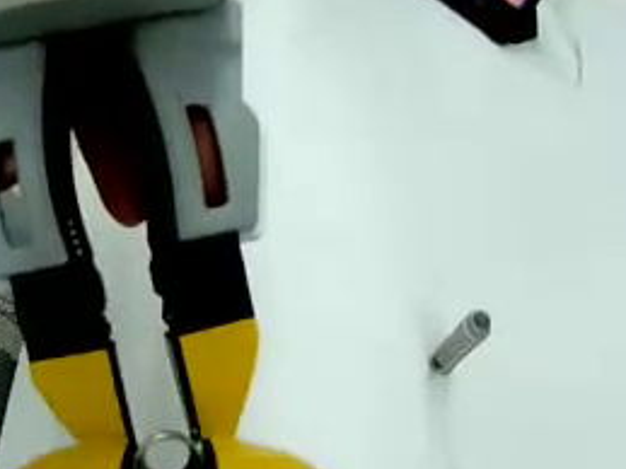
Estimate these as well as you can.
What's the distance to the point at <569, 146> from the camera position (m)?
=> 0.404
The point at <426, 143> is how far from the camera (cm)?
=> 38.2
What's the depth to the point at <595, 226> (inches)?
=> 14.1
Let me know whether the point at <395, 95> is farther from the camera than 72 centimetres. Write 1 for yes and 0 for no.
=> 0
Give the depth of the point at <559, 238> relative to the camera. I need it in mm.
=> 347
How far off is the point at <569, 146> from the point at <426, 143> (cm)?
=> 14.3
